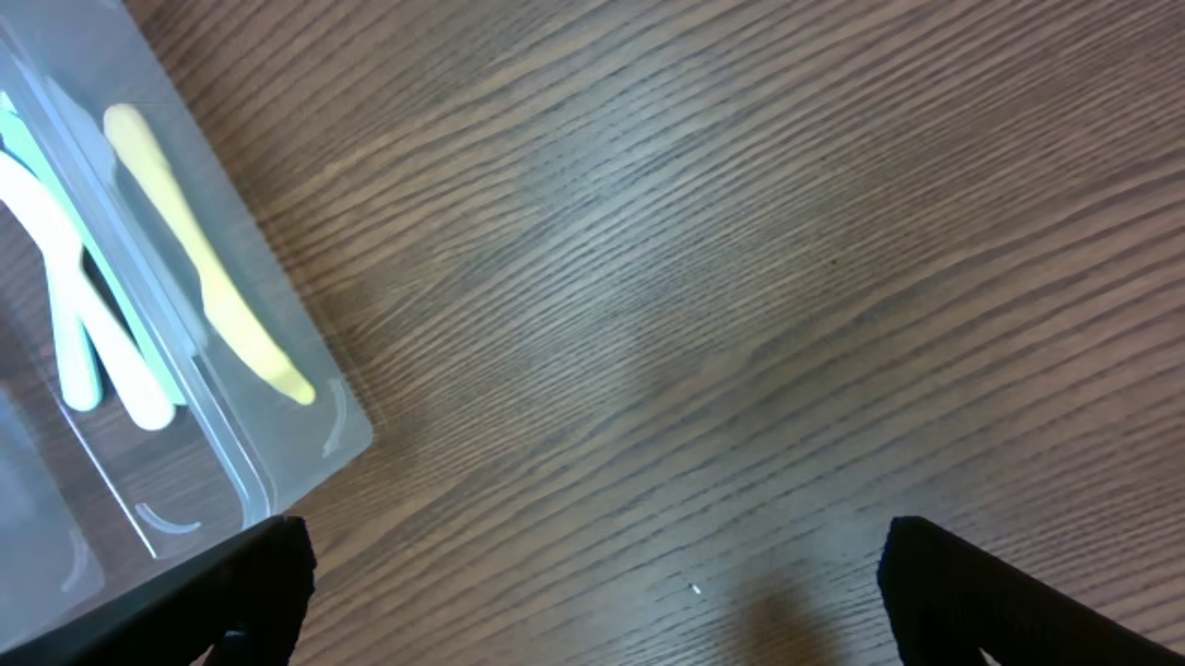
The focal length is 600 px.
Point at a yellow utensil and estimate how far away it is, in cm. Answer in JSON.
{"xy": [124, 126], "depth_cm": 29.7}
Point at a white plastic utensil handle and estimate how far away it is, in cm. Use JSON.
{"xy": [30, 202], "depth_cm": 30.7}
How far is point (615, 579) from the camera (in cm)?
28.4
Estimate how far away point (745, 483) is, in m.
0.268
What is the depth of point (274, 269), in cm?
29.8
